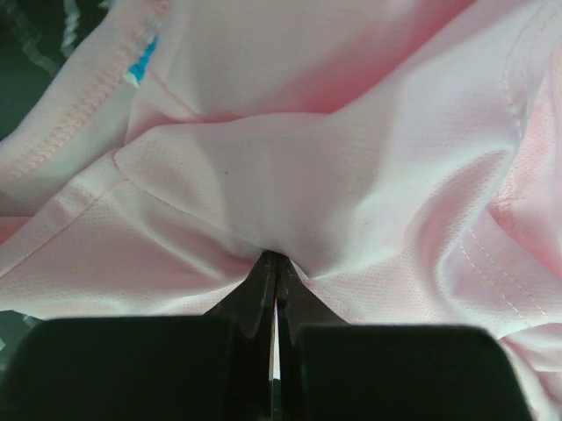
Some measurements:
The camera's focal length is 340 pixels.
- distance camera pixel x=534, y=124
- 4.7 in
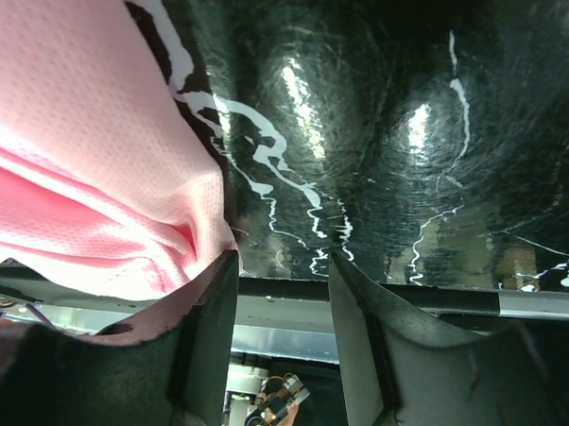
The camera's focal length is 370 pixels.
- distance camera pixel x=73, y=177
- 3.5 in
